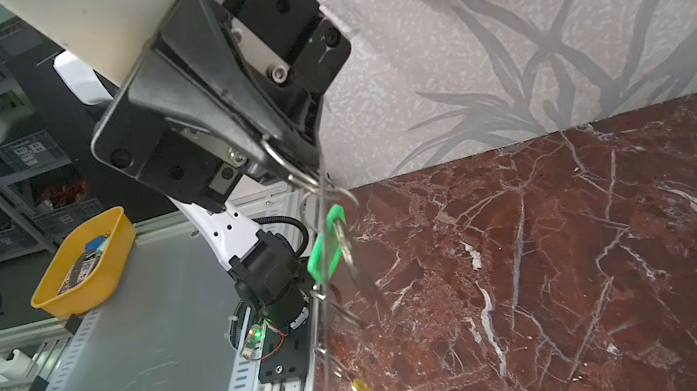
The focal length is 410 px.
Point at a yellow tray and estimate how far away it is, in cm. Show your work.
Pixel: (88, 295)
Opposite edges: (58, 317), (122, 208)
Size in the image = √((122 − 58)² + (317 − 208)²) = 126 px
Real size ≈ 25.6 cm
Distance from the camera = focal length × real size / size in the image = 410 × 25.6 / 126 = 83.3 cm
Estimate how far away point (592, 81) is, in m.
0.711
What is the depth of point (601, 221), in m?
0.551
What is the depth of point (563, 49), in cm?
68.1
